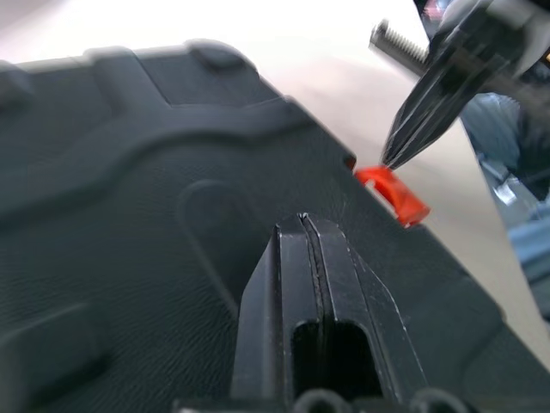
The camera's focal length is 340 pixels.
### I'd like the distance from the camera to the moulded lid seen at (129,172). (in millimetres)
103 mm

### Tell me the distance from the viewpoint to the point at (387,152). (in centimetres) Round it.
20 cm

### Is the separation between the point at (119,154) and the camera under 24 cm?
yep

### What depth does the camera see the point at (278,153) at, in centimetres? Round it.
13 cm

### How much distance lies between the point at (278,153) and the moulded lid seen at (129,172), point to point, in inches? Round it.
2 in

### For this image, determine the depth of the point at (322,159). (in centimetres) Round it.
13 cm

